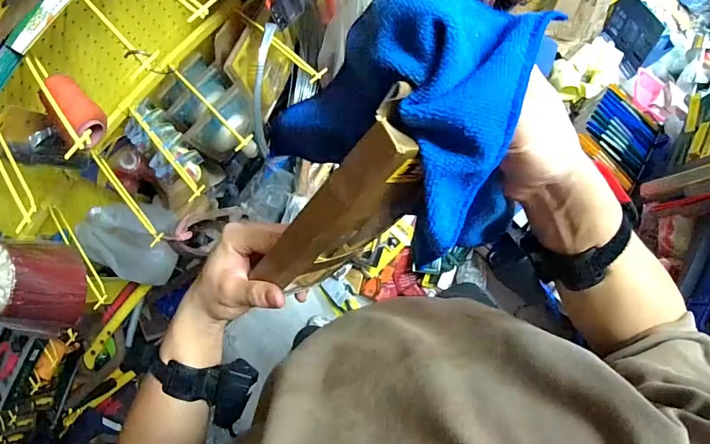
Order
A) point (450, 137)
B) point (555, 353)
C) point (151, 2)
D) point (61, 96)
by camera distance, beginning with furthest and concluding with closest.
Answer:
point (151, 2) > point (61, 96) > point (555, 353) > point (450, 137)

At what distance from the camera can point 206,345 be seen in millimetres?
392

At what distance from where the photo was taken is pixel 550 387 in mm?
257

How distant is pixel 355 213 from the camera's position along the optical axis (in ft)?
0.824

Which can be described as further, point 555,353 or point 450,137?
point 555,353

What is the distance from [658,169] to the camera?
48.43 inches

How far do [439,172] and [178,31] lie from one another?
78.4cm

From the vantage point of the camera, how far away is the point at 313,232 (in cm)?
27.6

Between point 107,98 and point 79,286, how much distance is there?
1.442 ft

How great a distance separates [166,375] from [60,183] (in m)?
0.646

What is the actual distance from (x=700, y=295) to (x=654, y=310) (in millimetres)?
609

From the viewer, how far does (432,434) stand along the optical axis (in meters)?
0.245

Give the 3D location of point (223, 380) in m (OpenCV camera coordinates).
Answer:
(-0.126, 0.151, 0.392)

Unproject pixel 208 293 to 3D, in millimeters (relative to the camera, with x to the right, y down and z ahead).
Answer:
(-125, 60, 358)

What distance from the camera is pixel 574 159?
0.239m

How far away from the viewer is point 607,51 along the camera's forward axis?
1.621m

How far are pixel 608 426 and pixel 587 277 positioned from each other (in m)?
0.130

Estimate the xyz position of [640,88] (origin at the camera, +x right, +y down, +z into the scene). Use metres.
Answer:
(1.191, -0.571, 1.510)

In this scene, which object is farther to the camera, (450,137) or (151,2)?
(151,2)

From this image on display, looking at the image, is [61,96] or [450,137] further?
[61,96]

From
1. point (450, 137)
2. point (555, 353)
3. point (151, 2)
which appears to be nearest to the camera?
point (450, 137)

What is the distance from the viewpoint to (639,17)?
1475 mm

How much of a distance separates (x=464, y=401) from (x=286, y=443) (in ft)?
0.412
